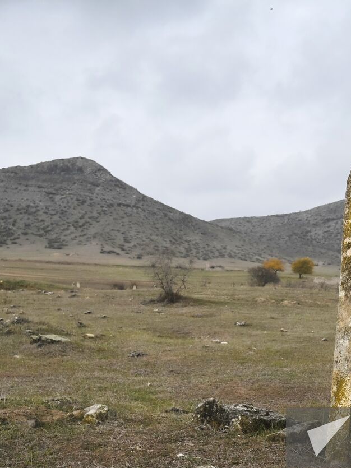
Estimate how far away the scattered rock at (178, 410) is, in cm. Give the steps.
Endpoints: (165, 410), (189, 411)
True span ≈ 26.2 cm
Apparent span = √((189 - 165)² + (411 - 410)²) = 24 px
Focal length ≈ 570 px
Depth = focal length · true span / apparent span = 570 · 26.2 / 24 = 622.2 cm
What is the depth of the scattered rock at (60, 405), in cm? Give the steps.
Endpoints: (44, 403), (76, 403)
True span ≈ 36.0 cm
Apparent span = 76 - 44 = 32 px
Depth = focal length · true span / apparent span = 570 · 36.0 / 32 = 641.2 cm
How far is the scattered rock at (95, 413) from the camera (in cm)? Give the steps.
Endpoints: (84, 413), (108, 413)
True span ≈ 24.3 cm
Apparent span = 108 - 84 = 24 px
Depth = focal length · true span / apparent span = 570 · 24.3 / 24 = 577.1 cm
